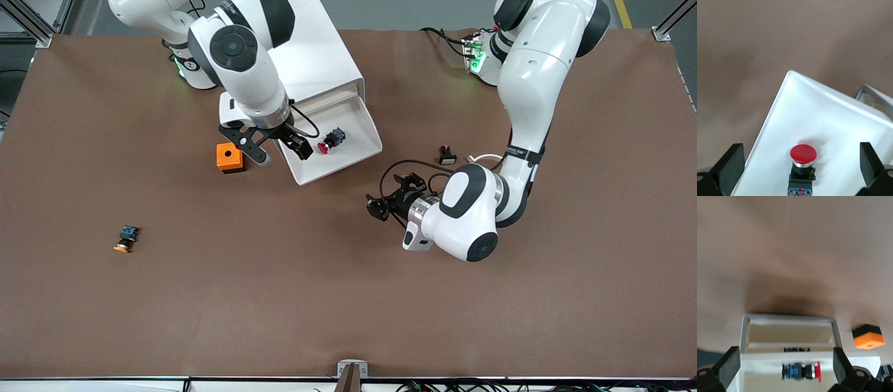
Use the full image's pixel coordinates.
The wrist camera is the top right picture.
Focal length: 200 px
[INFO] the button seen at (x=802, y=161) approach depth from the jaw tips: 0.099 metres
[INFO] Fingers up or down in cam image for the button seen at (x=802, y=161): Down
